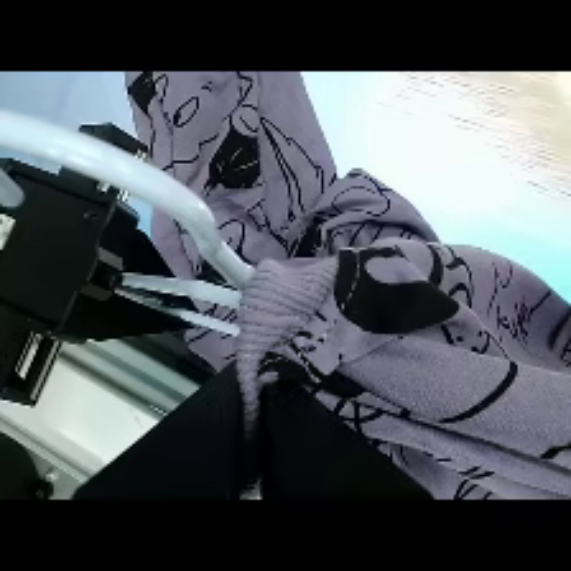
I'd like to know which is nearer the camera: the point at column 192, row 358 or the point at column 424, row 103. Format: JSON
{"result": "point at column 424, row 103"}
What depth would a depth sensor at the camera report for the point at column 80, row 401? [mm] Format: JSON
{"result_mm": 558}
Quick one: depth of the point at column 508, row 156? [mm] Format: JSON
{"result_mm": 412}
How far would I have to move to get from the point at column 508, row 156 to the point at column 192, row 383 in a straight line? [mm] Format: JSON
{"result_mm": 306}
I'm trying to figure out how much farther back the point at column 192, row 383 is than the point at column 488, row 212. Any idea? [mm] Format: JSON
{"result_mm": 96}
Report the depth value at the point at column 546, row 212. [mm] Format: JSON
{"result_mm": 403}
